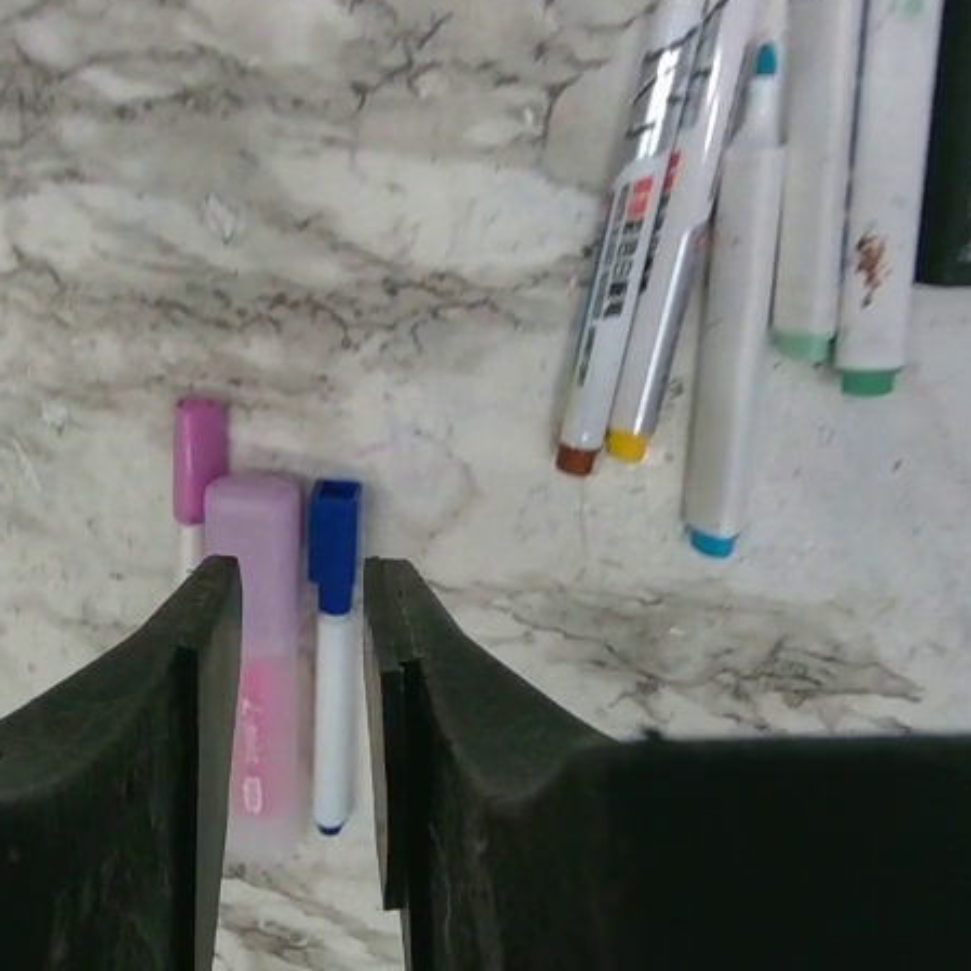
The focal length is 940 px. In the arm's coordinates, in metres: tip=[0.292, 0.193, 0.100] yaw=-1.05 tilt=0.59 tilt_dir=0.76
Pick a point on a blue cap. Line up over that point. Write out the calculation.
Blue cap: at (338, 494)
Going straight down, the gripper lands at: (372, 426)
Error right in the image ≈ -0.008 m
Error up in the image ≈ -0.016 m
Image right, in the arm's axes = (cos(yaw), sin(yaw)) = (cos(-1.05), sin(-1.05)) = (0.498, -0.867)
Image up, in the arm's axes = (-sin(yaw), cos(yaw)) = (0.867, 0.498)
Move = error right × image right + error up × image up = -0.008 × (0.498, -0.867) + (-0.016) × (0.867, 0.498) = (-0.018, -0.001) m
Target = tip + move = (0.292, 0.193) + (-0.018, -0.001) = (0.274, 0.192) m
Length of the move = √((-0.018)² + (-0.001)²) = 0.018 m
Lined up before moving (within 0.02 m)? 0.018 < 0.02, so yes
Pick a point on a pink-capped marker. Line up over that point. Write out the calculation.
Pink-capped marker: at (197, 409)
Going straight down, the gripper lands at: (372, 426)
Error right in the image ≈ -0.042 m
Error up in the image ≈ 0.005 m
Image right, in the arm's axes = (cos(yaw), sin(yaw)) = (cos(-1.05), sin(-1.05)) = (0.498, -0.867)
Image up, in the arm's axes = (-sin(yaw), cos(yaw)) = (0.867, 0.498)
Move = error right × image right + error up × image up = -0.042 × (0.498, -0.867) + 0.005 × (0.867, 0.498) = (-0.017, 0.039) m
Target = tip + move = (0.292, 0.193) + (-0.017, 0.039) = (0.275, 0.232) m
Length of the move = √((-0.017)² + 0.039²) = 0.043 m
Lined up before moving (within 0.02 m)? 0.043 ≥ 0.02, so no
